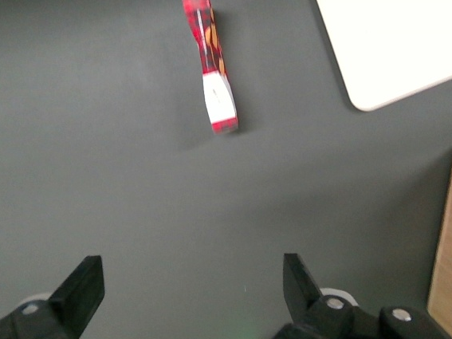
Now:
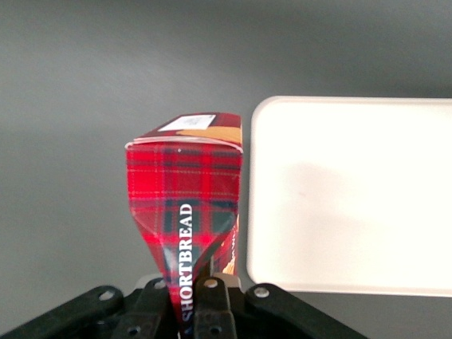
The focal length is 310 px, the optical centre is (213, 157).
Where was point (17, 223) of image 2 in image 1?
[176, 142]
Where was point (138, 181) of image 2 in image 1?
moved
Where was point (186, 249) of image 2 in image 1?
moved
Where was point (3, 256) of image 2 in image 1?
[175, 171]
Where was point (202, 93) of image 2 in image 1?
out of view
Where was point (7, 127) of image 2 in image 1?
[145, 74]
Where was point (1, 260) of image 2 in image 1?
[175, 174]
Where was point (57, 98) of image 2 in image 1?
[173, 37]
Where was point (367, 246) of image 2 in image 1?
[433, 44]
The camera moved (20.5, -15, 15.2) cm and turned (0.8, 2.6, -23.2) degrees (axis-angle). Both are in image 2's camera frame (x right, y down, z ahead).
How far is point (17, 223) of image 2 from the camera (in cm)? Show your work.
Match in image 1: (176, 142)
Lens distortion: small
Corrected for the turn = (176, 142) rotated by (-0.8, -2.6, 23.2) degrees = (170, 130)
Shift in x = 170 - 17 = 153 px
Pixels from centre = 170 - 213 = -43 px
Depth = (focal length × move right - pixels from centre × move ahead) / shift = (310 × 20.5 - (-43) × 15.2) / 153 = (6355 - (-653.6)) / 153 = 7008.6 / 153 = 45.8 cm
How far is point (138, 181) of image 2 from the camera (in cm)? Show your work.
Match in image 1: it moved, so can't triangulate
Estimated depth ≈ 10.9 cm
